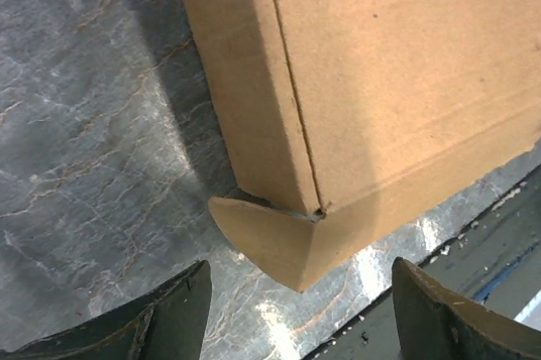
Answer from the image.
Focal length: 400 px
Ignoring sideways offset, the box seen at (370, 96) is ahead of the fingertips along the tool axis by 25 millimeters.
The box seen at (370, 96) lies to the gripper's right.
